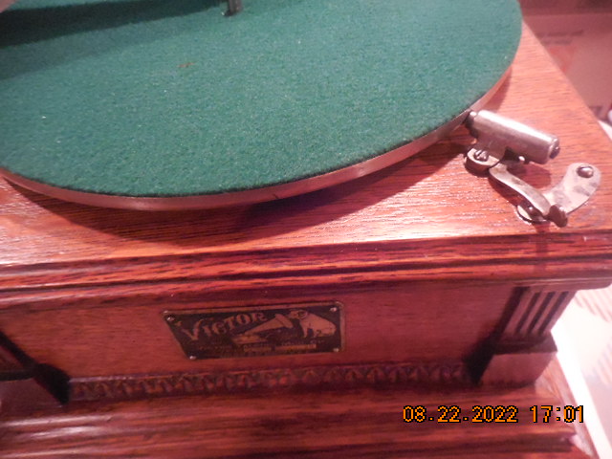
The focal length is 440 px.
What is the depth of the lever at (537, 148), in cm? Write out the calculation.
Opposite edges: (466, 118), (583, 205)
Real span: about 4.8 cm
Apparent span = sqrt((583 - 466)^2 + (205 - 118)^2) = 146 px
Depth = focal length * real span / apparent span = 440 * 4.8 / 146 = 14.5 cm
